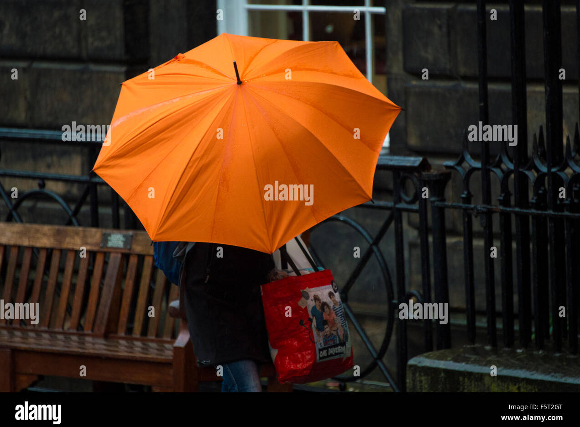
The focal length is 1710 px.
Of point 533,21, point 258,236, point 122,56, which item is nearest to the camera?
point 258,236

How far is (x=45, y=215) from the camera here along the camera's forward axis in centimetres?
1522

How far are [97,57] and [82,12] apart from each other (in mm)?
407

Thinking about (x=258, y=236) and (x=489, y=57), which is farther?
(x=489, y=57)

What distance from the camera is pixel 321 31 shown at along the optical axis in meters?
14.3

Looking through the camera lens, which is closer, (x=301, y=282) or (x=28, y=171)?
(x=301, y=282)

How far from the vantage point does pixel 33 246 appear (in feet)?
35.8

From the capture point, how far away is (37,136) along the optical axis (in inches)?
449

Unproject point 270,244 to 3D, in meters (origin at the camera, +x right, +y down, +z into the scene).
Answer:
(-0.07, 0.11, 6.37)

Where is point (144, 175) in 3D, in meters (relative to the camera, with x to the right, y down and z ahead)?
(-0.57, -0.15, 6.72)

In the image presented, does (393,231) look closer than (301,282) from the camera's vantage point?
No

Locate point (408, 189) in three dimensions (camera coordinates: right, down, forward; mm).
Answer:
(936, -192, 13548)

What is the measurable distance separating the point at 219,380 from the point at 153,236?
10.7 feet

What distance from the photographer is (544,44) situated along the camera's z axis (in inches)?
313

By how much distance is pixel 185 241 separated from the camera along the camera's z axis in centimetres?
650

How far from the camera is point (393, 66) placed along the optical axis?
13.1 meters

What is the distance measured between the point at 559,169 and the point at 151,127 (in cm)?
216

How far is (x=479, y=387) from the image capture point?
8062mm

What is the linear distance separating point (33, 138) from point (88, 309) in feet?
5.11

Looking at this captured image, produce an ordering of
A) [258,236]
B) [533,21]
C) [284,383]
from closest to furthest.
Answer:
[258,236]
[284,383]
[533,21]

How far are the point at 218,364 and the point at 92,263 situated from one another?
4891 mm

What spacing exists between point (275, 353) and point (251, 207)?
90 cm

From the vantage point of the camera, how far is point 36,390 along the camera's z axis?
11264mm
